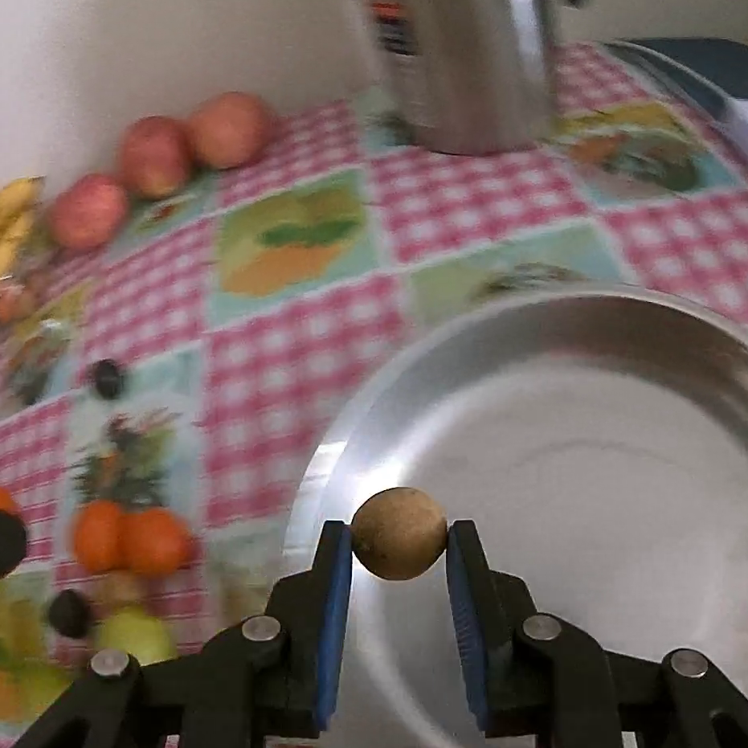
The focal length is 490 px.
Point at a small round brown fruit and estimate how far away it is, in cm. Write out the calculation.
Location: (397, 529)
Edges: (365, 567), (432, 499)
Span in the image = √((432 - 365)² + (567 - 499)²) = 95 px
Actual span ≈ 2.4 cm
Depth = focal length · actual span / span in the image = 490 · 2.4 / 95 = 12.4 cm
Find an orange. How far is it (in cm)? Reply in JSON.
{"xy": [98, 525], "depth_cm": 21.1}
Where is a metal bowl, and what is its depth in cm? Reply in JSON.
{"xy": [669, 493], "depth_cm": 18.2}
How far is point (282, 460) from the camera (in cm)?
23.6
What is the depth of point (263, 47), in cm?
34.2
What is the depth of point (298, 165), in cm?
34.9
